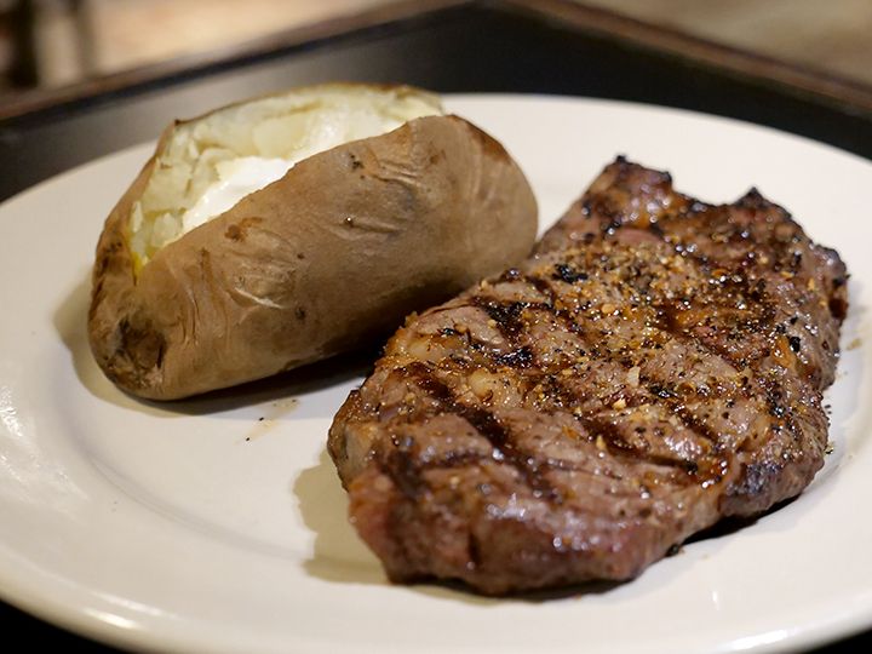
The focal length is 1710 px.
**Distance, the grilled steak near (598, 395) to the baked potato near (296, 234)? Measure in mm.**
Around 102 mm.

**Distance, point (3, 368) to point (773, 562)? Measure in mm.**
Around 236 mm.

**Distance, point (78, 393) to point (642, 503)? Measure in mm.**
Around 184 mm.

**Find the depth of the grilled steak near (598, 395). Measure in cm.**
Around 46 cm.

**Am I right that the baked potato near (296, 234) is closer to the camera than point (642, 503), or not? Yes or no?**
No.

